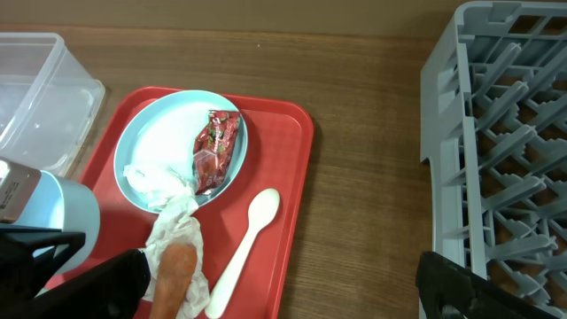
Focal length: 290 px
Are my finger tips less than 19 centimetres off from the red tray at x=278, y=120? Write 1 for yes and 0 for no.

0

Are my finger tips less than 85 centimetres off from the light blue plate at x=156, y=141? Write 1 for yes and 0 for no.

1

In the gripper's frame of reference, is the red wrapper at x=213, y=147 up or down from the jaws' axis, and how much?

down by 7.2 centimetres

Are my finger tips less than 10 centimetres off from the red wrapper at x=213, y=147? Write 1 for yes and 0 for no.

0

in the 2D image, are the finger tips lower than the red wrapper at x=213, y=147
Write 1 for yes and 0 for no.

1

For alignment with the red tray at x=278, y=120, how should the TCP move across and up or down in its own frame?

left by 0.4 centimetres, then down by 4.8 centimetres

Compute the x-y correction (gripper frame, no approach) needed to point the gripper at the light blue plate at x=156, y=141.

left by 17.9 centimetres, then down by 7.6 centimetres

